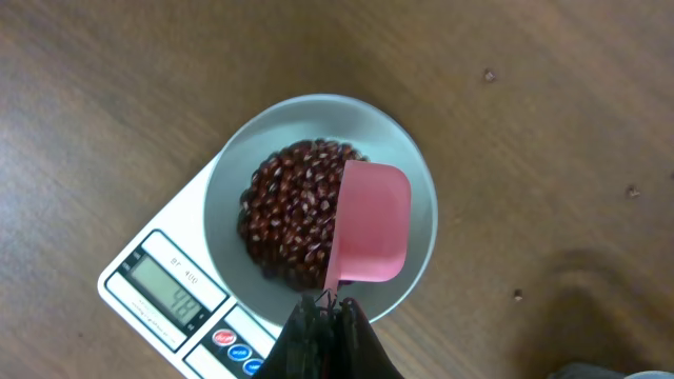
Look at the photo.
Question: depth from camera for the scale at pixel (162,287)
Answer: 9.0 inches

Question: Teleop here, how wide is the pink scoop at pixel (369,252) so I can set the jaws?
Answer: 1.0 inches

Question: If I'm looking through this camera, how far away is the pink scoop at pixel (369,252)?
Answer: 4.4 inches

Question: Depth to the bowl at pixel (312,116), please.
Answer: 7.5 inches

Question: How long is the pink scoop at pixel (369,252) please?
Answer: 1.6 inches

